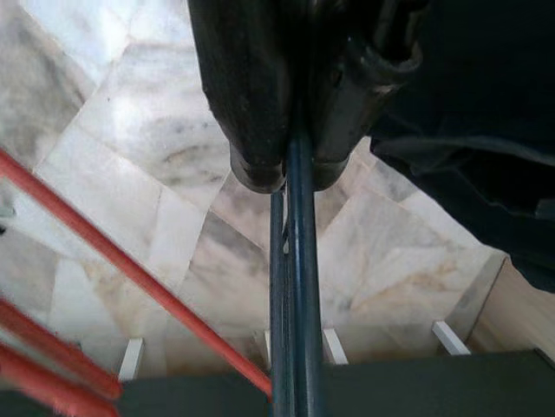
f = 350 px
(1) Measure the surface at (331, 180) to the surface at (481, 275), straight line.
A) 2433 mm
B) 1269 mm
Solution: B)
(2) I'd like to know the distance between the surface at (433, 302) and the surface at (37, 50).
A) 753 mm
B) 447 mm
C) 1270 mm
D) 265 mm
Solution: C)
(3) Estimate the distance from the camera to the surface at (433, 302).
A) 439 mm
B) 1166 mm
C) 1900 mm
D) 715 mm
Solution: B)
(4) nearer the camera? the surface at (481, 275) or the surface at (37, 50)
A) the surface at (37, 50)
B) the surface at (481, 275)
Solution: A)
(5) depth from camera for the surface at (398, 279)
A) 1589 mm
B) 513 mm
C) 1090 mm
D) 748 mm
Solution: C)
